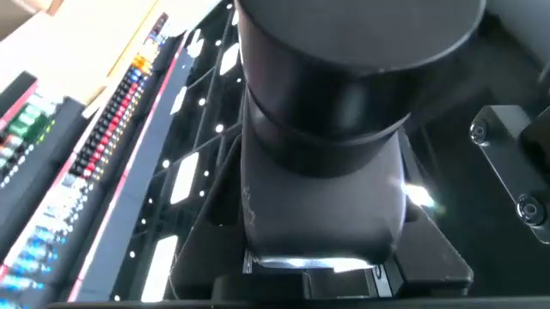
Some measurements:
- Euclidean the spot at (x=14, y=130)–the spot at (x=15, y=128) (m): 0.02
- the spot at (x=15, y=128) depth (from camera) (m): 2.11
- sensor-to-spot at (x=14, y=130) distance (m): 2.11
